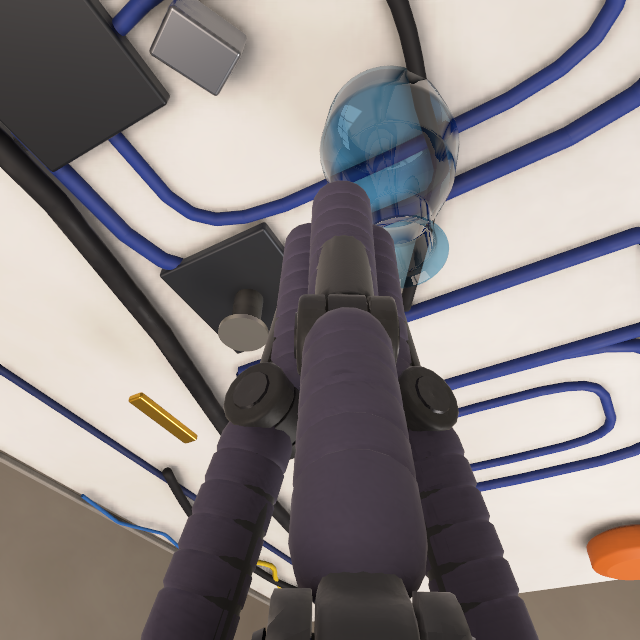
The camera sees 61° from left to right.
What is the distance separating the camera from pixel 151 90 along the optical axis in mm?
385

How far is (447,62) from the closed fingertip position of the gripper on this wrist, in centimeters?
31.1

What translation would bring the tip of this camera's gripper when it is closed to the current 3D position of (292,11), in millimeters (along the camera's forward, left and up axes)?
(230, 23, 188)

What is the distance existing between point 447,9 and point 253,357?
391 millimetres

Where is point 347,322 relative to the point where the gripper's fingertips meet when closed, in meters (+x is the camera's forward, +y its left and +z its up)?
(-0.051, 0.001, -0.016)

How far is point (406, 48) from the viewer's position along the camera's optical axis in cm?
35.7

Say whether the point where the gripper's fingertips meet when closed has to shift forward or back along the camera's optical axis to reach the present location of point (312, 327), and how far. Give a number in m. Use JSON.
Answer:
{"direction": "back", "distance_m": 0.047}

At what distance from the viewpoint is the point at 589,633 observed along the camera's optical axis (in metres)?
1.990

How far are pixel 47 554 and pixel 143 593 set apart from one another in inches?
22.42

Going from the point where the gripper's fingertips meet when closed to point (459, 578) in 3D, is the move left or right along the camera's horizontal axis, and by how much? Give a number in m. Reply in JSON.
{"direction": "right", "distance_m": 0.017}

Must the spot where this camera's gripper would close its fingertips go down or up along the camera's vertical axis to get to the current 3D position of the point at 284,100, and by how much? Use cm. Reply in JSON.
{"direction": "up", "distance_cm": 14.7}

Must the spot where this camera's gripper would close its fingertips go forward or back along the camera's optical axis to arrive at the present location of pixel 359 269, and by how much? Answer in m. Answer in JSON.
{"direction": "back", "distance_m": 0.030}

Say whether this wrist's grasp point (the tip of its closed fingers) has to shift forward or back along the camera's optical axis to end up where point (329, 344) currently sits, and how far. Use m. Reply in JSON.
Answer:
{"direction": "back", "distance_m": 0.055}

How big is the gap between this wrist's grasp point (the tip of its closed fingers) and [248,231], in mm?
364

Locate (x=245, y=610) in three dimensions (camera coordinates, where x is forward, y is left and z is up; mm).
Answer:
(2736, 373, -1456)

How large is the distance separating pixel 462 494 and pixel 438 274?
0.443 m

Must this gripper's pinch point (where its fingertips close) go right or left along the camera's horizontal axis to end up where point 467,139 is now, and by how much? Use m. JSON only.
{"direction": "right", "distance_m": 0.109}

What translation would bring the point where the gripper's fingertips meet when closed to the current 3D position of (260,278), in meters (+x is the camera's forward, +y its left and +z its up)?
(0.384, 0.061, 0.024)

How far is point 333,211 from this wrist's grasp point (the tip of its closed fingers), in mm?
15

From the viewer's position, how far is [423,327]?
575 mm
